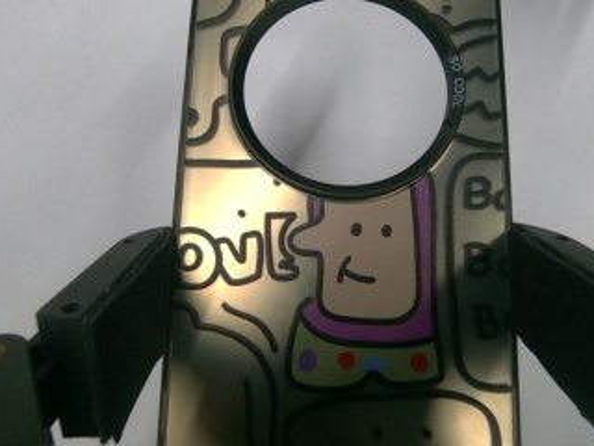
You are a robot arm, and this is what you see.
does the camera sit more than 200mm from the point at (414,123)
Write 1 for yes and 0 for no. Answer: 0
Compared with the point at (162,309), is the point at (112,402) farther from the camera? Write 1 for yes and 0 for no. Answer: 0
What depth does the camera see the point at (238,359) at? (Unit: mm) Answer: 81mm
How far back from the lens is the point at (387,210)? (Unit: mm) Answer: 85mm
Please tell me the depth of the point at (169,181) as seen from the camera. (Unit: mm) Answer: 154mm
